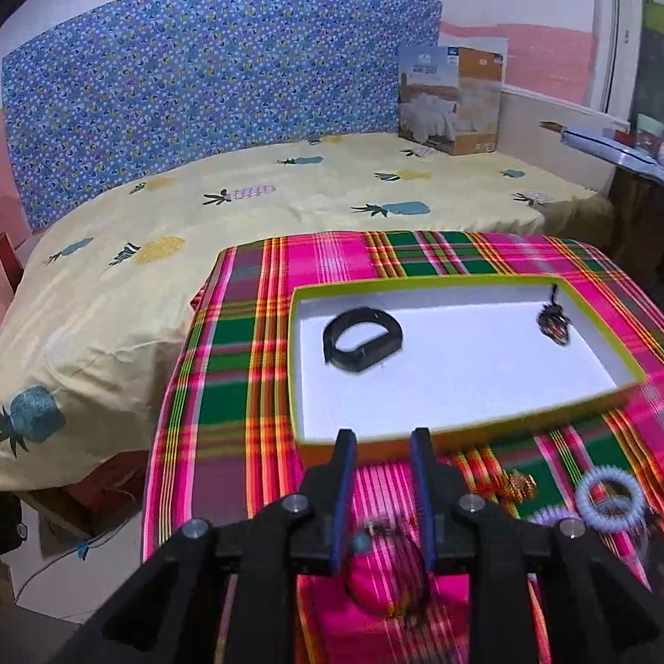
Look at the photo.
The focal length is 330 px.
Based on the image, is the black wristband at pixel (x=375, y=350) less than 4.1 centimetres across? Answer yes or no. No
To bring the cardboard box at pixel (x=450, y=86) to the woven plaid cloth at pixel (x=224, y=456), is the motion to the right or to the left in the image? left
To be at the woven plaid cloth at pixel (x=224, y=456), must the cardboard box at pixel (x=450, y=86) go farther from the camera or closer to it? closer
